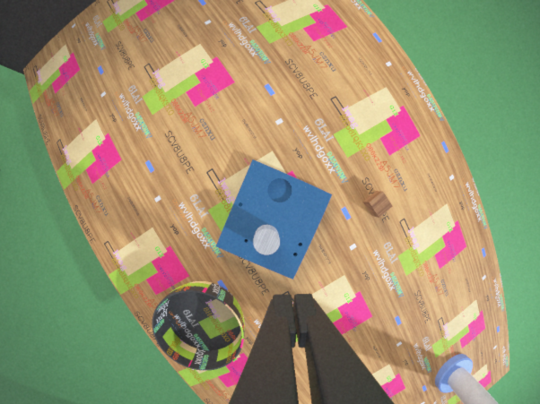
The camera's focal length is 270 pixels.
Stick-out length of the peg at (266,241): 0.037 metres
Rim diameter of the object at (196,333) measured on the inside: 0.128 metres
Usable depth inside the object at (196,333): 0.047 metres
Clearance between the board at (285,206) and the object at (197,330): 0.054 metres
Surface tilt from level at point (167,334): 84 degrees
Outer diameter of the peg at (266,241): 0.032 metres
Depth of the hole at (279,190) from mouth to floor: 0.005 metres
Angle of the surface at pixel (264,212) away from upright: 90 degrees
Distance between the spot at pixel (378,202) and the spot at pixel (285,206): 0.129 metres
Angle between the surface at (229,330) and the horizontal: 0 degrees
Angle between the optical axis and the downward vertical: 3 degrees
